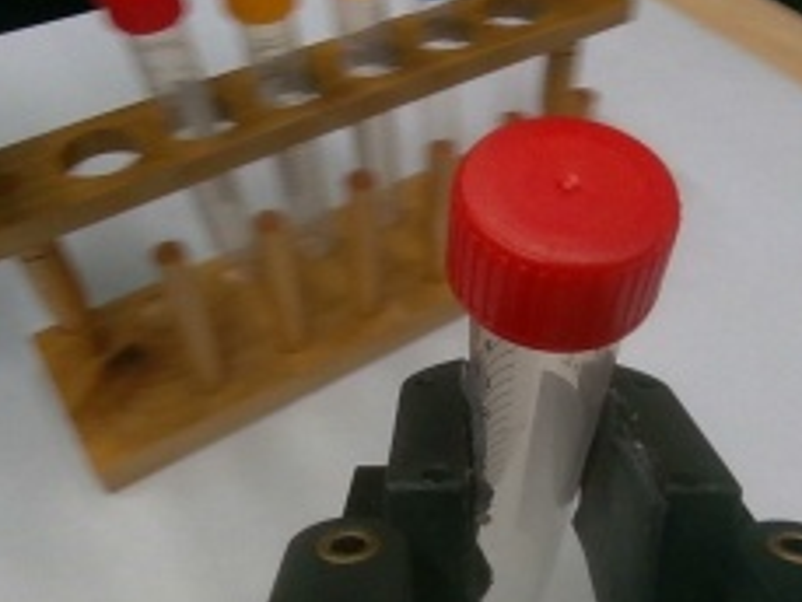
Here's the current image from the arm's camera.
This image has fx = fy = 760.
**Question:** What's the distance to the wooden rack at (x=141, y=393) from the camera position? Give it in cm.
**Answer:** 25.2 centimetres.

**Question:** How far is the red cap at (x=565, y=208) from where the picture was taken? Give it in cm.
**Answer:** 6.1 centimetres.

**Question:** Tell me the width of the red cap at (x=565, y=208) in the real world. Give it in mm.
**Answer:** 18 millimetres.

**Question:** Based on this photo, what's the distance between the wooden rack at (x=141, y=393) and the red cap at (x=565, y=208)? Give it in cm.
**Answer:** 22.3 centimetres.

